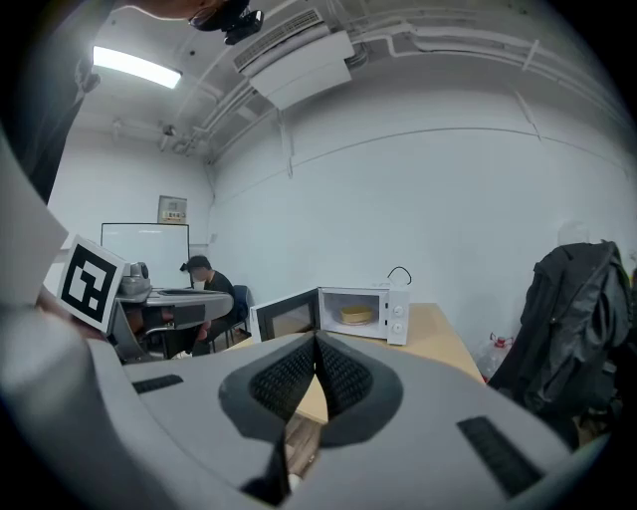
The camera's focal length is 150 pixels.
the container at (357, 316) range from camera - 69.8 centimetres.
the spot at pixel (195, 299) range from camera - 13.4 centimetres.
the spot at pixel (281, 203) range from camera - 147.1 centimetres.
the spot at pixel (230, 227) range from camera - 188.6 centimetres.
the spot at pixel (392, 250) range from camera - 104.3 centimetres.
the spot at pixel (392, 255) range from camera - 104.4 centimetres.
